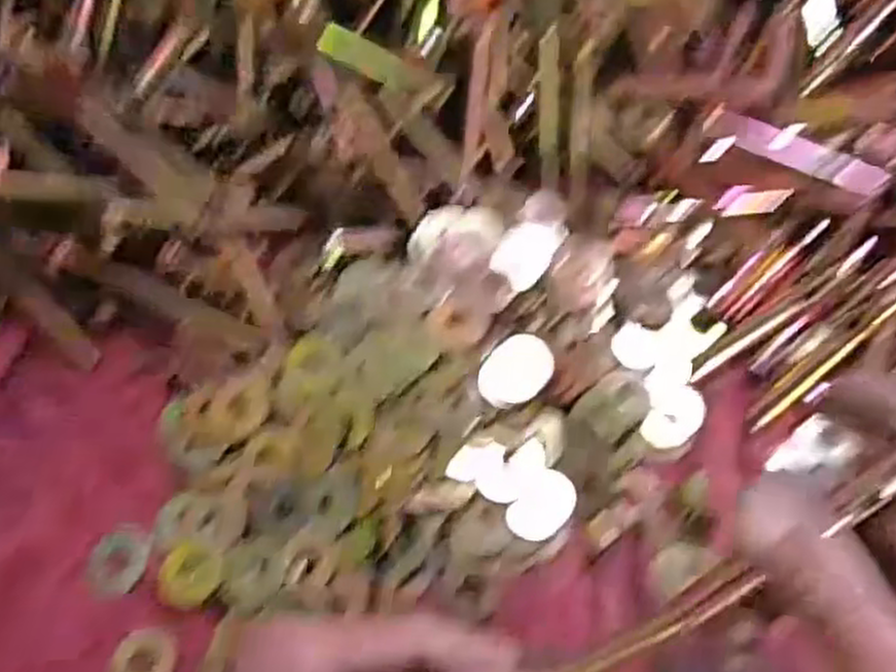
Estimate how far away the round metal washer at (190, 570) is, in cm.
31.8
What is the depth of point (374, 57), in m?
0.361
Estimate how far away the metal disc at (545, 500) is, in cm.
33.4
